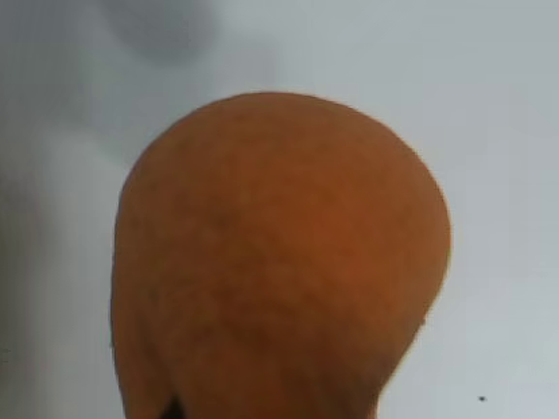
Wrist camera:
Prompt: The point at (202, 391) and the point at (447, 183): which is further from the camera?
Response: point at (447, 183)

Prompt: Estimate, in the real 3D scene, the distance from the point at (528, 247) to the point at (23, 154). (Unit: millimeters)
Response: 259

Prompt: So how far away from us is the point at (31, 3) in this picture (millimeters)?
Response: 361

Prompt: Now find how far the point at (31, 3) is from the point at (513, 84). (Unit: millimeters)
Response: 247

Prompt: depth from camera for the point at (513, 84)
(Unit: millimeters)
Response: 337

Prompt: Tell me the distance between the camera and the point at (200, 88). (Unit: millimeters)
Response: 352

